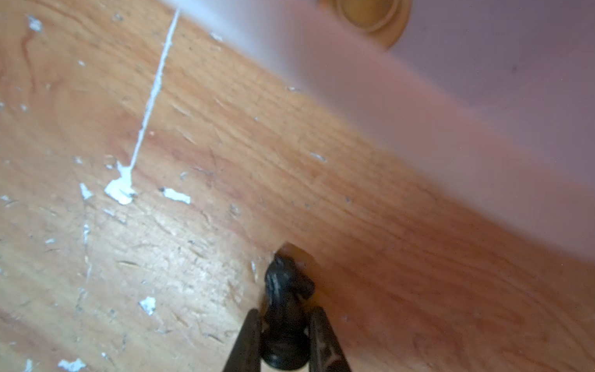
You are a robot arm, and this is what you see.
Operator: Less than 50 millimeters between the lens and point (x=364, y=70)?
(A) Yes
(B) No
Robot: (B)
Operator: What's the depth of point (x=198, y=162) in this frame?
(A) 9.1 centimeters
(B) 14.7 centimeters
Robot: (A)
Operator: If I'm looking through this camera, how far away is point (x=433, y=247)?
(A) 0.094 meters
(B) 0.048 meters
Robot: (A)
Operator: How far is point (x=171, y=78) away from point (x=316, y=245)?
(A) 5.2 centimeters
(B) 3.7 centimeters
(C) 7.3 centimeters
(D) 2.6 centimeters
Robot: (C)
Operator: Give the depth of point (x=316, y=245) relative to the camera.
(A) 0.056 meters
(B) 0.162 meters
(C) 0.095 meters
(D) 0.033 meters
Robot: (C)
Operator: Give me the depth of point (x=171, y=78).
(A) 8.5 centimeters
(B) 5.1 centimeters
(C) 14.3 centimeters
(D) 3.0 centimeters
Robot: (A)
